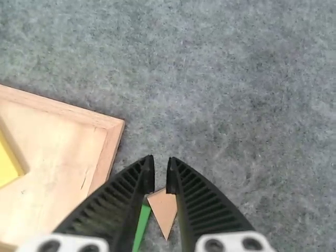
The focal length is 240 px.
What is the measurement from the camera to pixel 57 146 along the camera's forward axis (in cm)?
17.9

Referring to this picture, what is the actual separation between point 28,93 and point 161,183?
4.76 inches

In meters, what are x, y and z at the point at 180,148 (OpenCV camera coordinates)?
(0.006, 0.018, 0.189)

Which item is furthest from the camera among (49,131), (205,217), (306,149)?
(306,149)

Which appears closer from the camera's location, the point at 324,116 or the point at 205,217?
the point at 205,217

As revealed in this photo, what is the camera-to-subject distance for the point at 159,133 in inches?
7.46

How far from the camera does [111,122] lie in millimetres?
181

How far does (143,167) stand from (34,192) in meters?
0.105

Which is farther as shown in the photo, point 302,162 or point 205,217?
point 302,162

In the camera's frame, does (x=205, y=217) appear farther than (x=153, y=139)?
No

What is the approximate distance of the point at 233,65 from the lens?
0.666 feet

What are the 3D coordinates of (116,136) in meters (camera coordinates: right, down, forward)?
(-0.043, 0.008, 0.181)

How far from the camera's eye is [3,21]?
190 mm

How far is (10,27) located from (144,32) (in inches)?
4.22

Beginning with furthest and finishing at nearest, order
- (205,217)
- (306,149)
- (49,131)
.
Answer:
(306,149) > (49,131) > (205,217)

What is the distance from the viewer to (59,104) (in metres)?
0.180

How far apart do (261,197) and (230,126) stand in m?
0.062

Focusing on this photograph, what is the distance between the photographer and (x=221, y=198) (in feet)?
0.314

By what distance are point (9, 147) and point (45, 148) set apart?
2.4 cm

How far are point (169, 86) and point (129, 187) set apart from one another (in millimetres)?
110

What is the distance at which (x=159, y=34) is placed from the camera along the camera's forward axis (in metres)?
0.201

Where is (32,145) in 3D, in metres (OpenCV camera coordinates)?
(-0.105, 0.014, 0.177)

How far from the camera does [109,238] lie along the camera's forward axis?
76 mm
